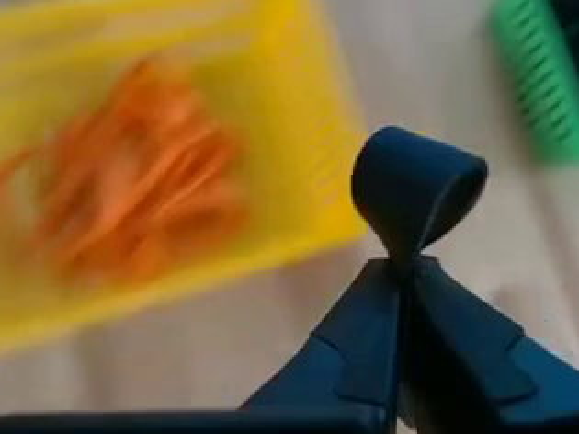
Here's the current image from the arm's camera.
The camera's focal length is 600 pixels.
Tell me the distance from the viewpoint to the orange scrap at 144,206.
Approx. 229 millimetres.
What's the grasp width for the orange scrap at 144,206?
Approx. 88 millimetres.
